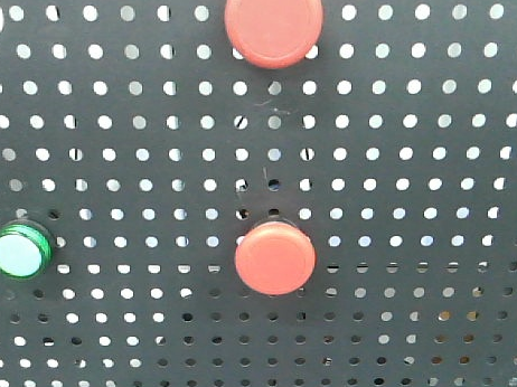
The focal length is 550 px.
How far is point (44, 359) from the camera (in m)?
0.319
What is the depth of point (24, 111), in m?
0.256
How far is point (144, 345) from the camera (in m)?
0.314
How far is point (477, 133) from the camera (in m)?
0.261
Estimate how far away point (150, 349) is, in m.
0.315
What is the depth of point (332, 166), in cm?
26.6
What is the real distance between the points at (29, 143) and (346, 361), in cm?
20.6
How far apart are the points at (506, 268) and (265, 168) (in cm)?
14.1
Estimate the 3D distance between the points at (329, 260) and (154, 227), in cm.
9.2
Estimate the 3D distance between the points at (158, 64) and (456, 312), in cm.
20.4
